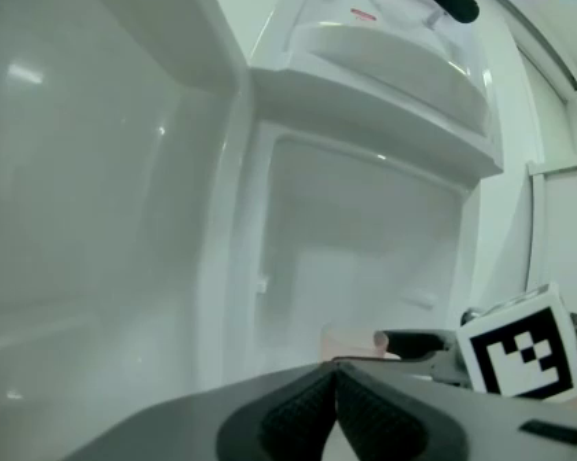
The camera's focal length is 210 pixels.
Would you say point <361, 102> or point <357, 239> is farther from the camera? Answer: point <357, 239>
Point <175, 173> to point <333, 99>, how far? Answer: 5.3 inches
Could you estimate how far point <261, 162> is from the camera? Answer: 7.2 inches
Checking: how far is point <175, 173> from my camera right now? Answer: 5.1 inches
